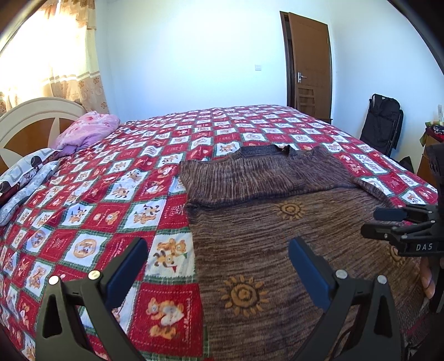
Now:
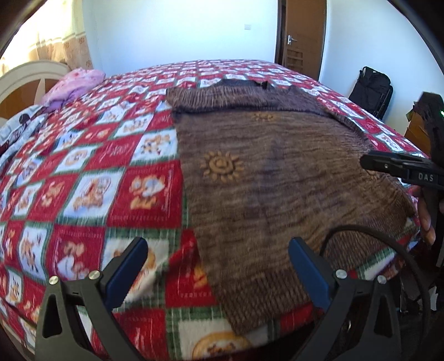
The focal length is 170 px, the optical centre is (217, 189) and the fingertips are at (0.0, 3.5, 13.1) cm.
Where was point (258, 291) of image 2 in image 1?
out of view
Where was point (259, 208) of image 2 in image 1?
[280, 340]
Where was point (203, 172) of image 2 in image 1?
[225, 304]
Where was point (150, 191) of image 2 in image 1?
[169, 319]
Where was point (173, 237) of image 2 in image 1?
out of view
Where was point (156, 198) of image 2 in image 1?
[176, 329]
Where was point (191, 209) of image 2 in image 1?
[212, 344]
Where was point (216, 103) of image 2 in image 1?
[236, 194]
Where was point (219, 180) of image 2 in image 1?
[242, 314]
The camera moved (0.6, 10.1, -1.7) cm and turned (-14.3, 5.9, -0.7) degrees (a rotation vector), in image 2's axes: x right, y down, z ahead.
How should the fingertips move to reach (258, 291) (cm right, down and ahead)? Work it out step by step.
Same point in image 1: out of view, so can't triangulate
Depth by eye ~ 11.4 cm
Right of the camera ~ 3.3 cm
Down from the camera ~ 8.1 cm
From the fingertips = (right, down, depth) - fingertips = (3.3, 8.1, 11.4) - (0.0, 3.5, 13.1) = (3.3, 4.6, -1.7) cm
Between the fingers? no
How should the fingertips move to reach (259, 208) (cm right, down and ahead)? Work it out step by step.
Same point in image 1: (280, 340)
Lens distortion: too large to triangulate
Depth by eye ~ 16.4 cm
Right of the camera ~ 4.2 cm
Down from the camera ~ 1.9 cm
From the fingertips = (right, down, depth) - fingertips = (4.2, 1.9, 16.4) - (0.0, 3.5, 13.1) = (4.2, -1.6, 3.3) cm
Between the fingers? no
